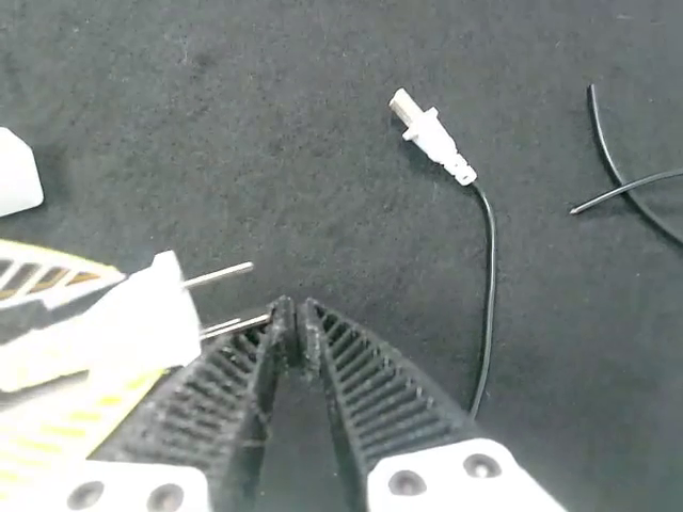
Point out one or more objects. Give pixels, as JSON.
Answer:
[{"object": "prong", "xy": [229, 325]}]

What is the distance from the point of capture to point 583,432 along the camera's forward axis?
0.21 m

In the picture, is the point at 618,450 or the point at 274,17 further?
the point at 274,17

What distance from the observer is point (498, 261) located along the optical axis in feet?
0.74

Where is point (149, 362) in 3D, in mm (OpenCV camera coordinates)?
(-40, 24, 105)

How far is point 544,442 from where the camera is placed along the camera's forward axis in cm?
20.7

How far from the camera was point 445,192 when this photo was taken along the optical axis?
23.2cm

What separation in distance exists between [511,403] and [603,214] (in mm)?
103

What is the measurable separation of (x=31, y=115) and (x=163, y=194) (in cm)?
7.2

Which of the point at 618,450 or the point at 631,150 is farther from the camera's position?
the point at 631,150

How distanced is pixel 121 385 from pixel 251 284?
0.11m

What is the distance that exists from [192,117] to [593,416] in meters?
0.23

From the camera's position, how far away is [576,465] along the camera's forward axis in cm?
20.6

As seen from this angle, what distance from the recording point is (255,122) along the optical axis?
0.760 ft

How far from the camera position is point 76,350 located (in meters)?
0.10

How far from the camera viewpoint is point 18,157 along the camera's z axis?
0.20 m

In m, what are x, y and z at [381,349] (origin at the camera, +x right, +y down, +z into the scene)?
(0.010, 0.022, 0.108)
